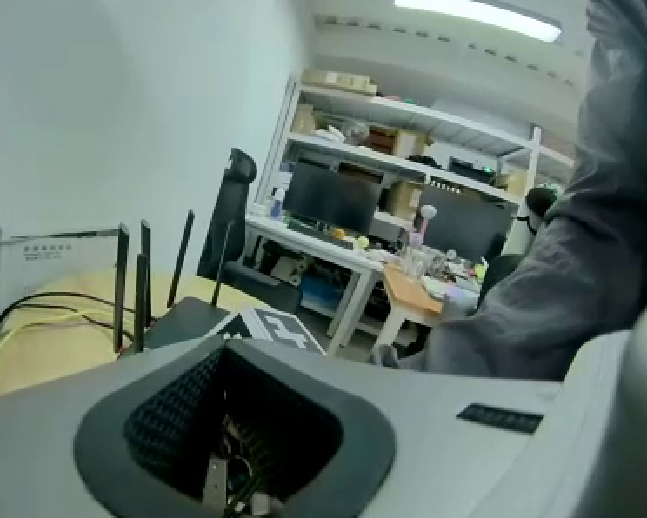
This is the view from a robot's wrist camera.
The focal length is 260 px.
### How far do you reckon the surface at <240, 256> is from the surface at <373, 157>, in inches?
50.1 in

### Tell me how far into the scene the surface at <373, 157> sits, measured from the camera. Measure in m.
2.028 m

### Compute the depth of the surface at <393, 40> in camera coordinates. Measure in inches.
88.7 in

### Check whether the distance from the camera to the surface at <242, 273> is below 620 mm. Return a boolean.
False

